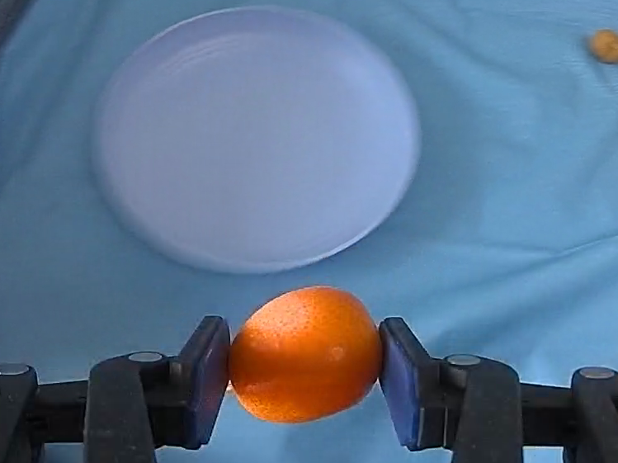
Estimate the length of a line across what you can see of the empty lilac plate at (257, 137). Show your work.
True size ≈ 19.7 cm
Edge pixels: (94, 163), (419, 116)
Size in pixels = √((419 − 94)² + (163 − 116)²) = 328 px
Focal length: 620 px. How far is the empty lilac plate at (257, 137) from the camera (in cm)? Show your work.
Distance from the camera = focal length × true size / size in pixels = 620 × 19.7 / 328 = 37.2 cm
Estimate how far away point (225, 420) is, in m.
0.29
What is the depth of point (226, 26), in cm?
40.7
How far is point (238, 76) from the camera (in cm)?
40.0
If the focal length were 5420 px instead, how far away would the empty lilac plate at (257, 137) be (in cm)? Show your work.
Distance from the camera = focal length × true size / size in pixels = 5420 × 19.7 / 328 = 325.5 cm
